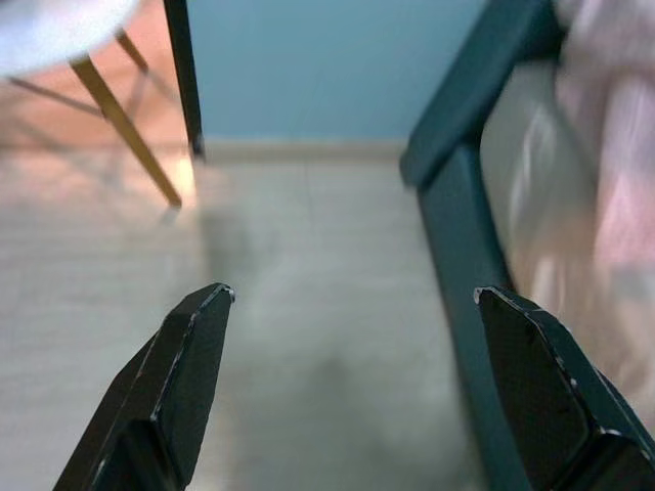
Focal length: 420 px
Query: how far away is the spot at pixel x=549, y=356 from the pale floor at x=306, y=337
No need to be exact.
Result: About 76 cm, straight-line.
Query: Am I right that the pale floor at x=306, y=337 is closer to the camera than the spot at pixel x=547, y=296, or not?
Result: no
Query: Work out how much farther the spot at pixel x=410, y=206 lies from the camera than the spot at pixel x=586, y=112 does. No need to be exact.
Result: Depth difference is 53 cm.
Query: Please tell me the depth of the spot at pixel x=182, y=374 as seen from the camera. No need to be exact.
Result: Estimated at 7 cm.
Query: Can you tell how far the spot at pixel x=348, y=370 is from the camera? No need to be exact.
Result: Maybe 81 cm.
